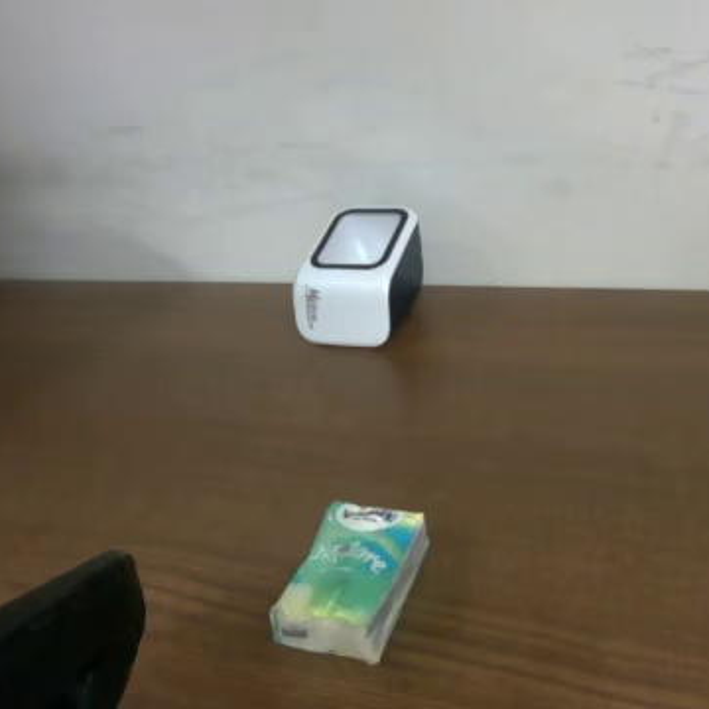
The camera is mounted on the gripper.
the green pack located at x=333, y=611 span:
7.1 centimeters
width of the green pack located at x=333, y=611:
4.9 centimeters
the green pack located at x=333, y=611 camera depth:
27.6 centimeters
